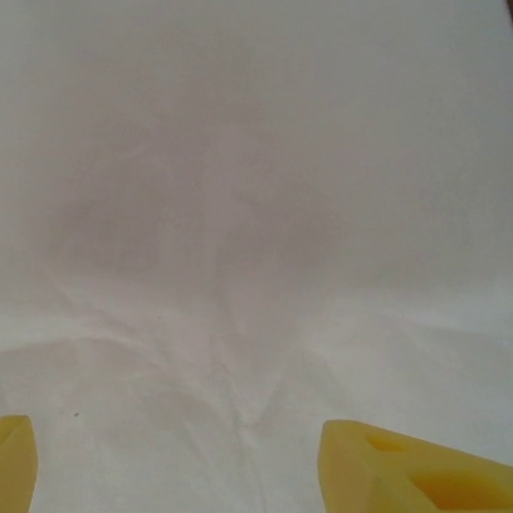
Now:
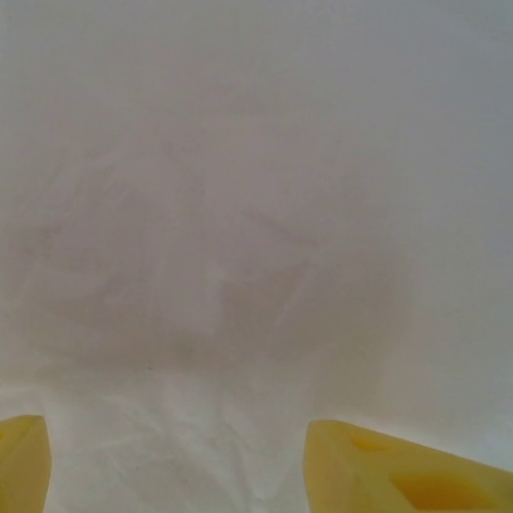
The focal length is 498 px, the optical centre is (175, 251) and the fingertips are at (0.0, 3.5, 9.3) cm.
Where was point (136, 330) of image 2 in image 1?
[149, 286]
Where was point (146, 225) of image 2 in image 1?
[158, 204]
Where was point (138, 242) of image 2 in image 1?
[152, 217]
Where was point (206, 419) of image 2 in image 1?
[204, 359]
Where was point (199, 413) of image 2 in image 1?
[199, 355]
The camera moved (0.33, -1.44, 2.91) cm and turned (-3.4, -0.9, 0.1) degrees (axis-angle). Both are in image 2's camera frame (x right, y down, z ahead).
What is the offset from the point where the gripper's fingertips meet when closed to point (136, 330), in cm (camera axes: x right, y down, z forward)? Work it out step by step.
Same point in image 1: (149, 286)
Lens distortion: small
Without the rotation = (149, 286) rotated by (3.4, 0.9, -0.1) degrees = (157, 256)
Shift in y = 256 - 330 = -74 px
Pixels from centre = 256 - 251 = 5 px
Depth = (focal length * move down - pixels from centre * move ahead) / shift = (498 * (-1.44) - 5 * 2.91) / (-74) = (-717.12 - 14.55) / (-74) = -731.67 / (-74) = 9.9 cm
Right of the camera = (x - centre x) * depth / focal length = (136 - 175) * 9.9 / 498 = -0.8 cm
Down from the camera = (y - centre y) * depth / focal length = (330 - 251) * 9.9 / 498 = 1.6 cm
Offset = (right, down, depth) - fingertips = (-0.8, 1.6, 9.9) - (0.0, 3.5, 9.3) = (-0.8, -1.9, 0.6) cm
Would the fingertips close on that exact spot? maybe
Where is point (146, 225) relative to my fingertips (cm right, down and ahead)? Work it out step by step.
Same point in image 1: (158, 204)
Lens distortion: small
Without the rotation = (158, 204) rotated by (3.4, 0.9, -0.1) degrees = (166, 174)
Shift in y = 174 - 225 = -51 px
Pixels from centre = 174 - 251 = -77 px
Depth = (focal length * move down - pixels from centre * move ahead) / shift = (498 * (-1.44) - (-77) * 2.91) / (-51) = (-717.12 - (-224.07)) / (-51) = -493.05 / (-51) = 9.7 cm
Right of the camera = (x - centre x) * depth / focal length = (146 - 175) * 9.7 / 498 = -0.6 cm
Down from the camera = (y - centre y) * depth / focal length = (225 - 251) * 9.7 / 498 = -0.5 cm
Offset = (right, down, depth) - fingertips = (-0.6, -0.5, 9.7) - (0.0, 3.5, 9.3) = (-0.6, -4.0, 0.4) cm
Would the fingertips close on that exact spot? no
